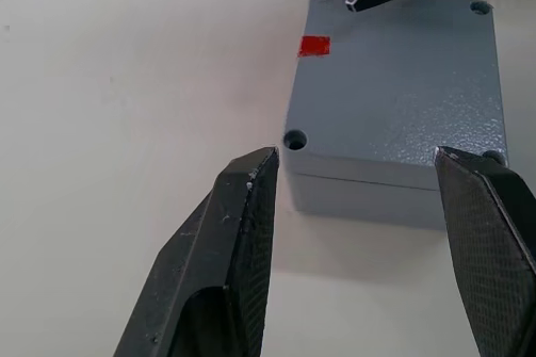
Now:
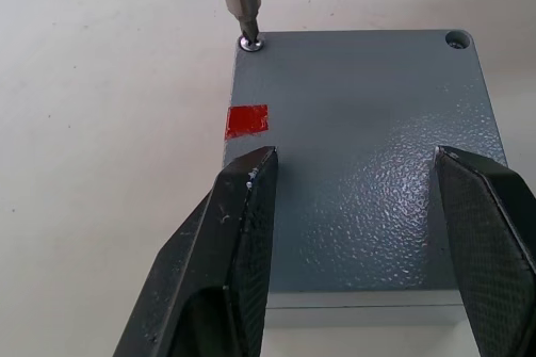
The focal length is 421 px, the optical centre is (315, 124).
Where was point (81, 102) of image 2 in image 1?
[176, 31]
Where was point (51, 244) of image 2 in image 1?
[149, 130]
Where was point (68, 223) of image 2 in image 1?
[162, 116]
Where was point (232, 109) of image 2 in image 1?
[304, 37]
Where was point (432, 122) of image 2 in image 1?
[444, 58]
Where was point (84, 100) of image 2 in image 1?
[179, 29]
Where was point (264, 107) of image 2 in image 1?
[327, 38]
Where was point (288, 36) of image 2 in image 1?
out of view
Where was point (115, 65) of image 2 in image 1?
[204, 6]
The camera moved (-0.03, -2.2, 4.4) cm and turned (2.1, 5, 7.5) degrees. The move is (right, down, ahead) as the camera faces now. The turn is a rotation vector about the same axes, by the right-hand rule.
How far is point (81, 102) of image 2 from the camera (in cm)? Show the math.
Match in image 1: (176, 31)
Lens distortion: small
Without the rotation = (176, 31) rotated by (-2.1, -5, -7.5) degrees = (125, 66)
Shift in x = 125 − 81 = 44 px
Pixels from centre = 125 − 315 = -190 px
Depth = (focal length × move right − pixels from centre × move ahead) ÷ shift = (421 × (-0.03) − (-190) × 4.4) ÷ 44 = (-12.63 − (-836)) ÷ 44 = 823.37 ÷ 44 = 18.7 cm
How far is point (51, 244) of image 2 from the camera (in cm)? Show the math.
Match in image 1: (149, 130)
Lens distortion: small
Without the rotation = (149, 130) rotated by (-2.1, -5, -7.5) degrees = (108, 171)
Shift in y = 171 − 244 = -73 px
Pixels from centre = 171 − 124 = 47 px
Depth = (focal length × move down − pixels from centre × move ahead) ÷ shift = (421 × (-2.2) − 47 × 4.4) ÷ (-73) = (-926.2 − 206.8) ÷ (-73) = -1133 ÷ (-73) = 15.5 cm
